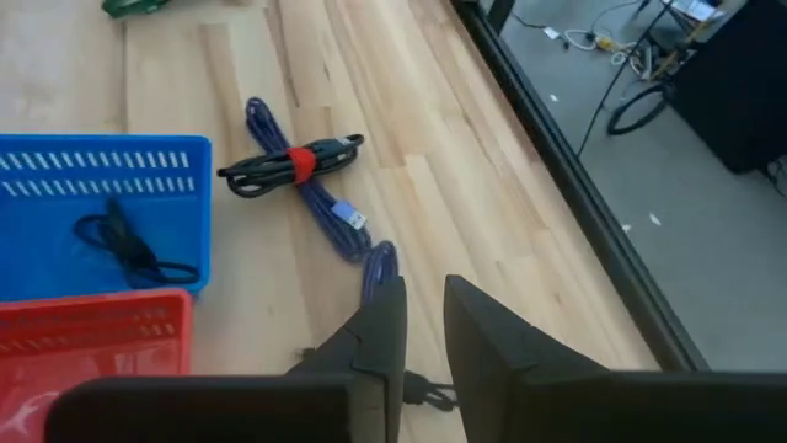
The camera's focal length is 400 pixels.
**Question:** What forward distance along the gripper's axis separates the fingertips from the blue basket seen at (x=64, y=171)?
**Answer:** 16.6 centimetres

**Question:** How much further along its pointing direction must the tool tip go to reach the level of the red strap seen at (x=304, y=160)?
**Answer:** 21.1 centimetres

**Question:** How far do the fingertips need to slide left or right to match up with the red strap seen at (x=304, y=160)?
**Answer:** left by 7.8 centimetres

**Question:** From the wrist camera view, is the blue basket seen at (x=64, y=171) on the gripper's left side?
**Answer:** yep

